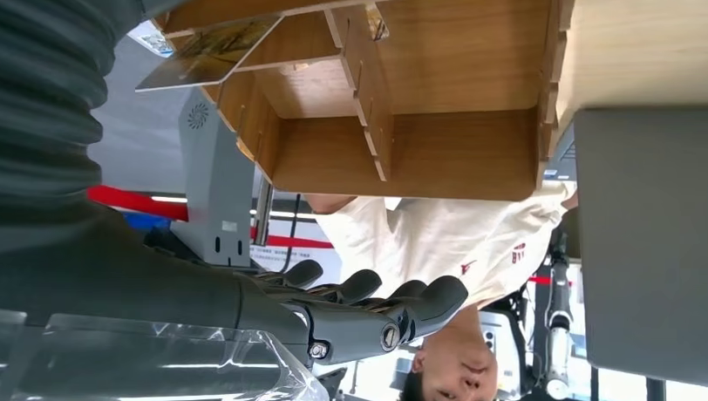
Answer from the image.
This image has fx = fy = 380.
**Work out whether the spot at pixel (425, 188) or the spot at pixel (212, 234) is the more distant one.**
The spot at pixel (212, 234).

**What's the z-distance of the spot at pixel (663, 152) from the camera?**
35.2 cm.

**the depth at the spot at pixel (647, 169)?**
34.7 cm.

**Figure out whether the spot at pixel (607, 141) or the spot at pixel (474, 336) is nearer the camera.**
The spot at pixel (607, 141).

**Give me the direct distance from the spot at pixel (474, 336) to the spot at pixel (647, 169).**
57.2 cm.

